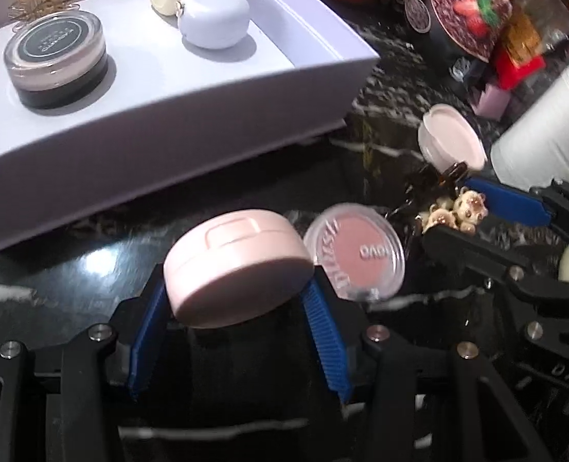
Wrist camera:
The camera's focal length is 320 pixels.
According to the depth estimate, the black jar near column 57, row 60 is 12 centimeters from the camera.
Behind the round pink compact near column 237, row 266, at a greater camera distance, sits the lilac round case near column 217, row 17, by 7 centimeters.
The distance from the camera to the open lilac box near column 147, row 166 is 12 centimeters.
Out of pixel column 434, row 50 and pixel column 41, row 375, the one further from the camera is pixel column 434, row 50.
